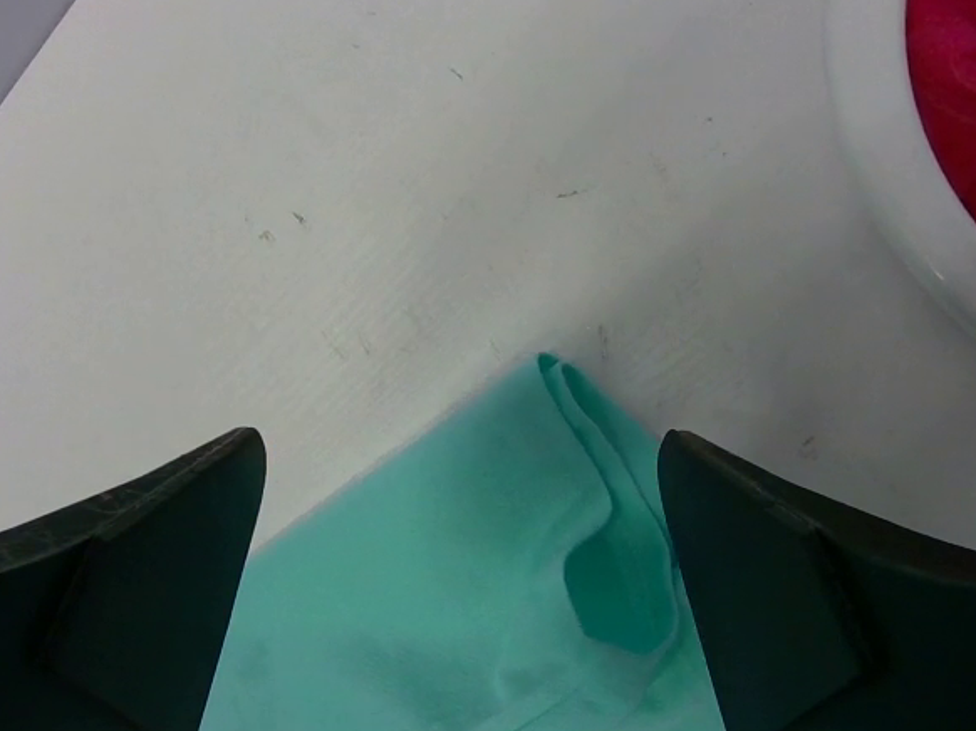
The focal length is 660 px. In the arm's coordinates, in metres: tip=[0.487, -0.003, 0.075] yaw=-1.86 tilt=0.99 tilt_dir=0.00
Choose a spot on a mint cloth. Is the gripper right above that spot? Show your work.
Mint cloth: pixel (482, 601)
Spot straight below the gripper: (536, 421)
Gap right in the picture ≈ -0.018 m
Gap up in the picture ≈ -0.059 m
Picture right, in the arm's axes = (cos(yaw), sin(yaw)) = (cos(-1.86), sin(-1.86)) = (-0.285, -0.958)
Picture up, in the arm's axes = (-sin(yaw), cos(yaw)) = (0.958, -0.285)
Move = gap right × picture right + gap up × picture up = -0.018 × (-0.285, -0.958) + (-0.059) × (0.958, -0.285) = (-0.051, 0.034) m
Target = tip + move = (0.487, -0.003) + (-0.051, 0.034) = (0.436, 0.031) m
Distance to move = √((-0.051)² + 0.034²) = 0.061 m
Lined up (within 0.02 m)? 0.061 ≥ 0.02, so no
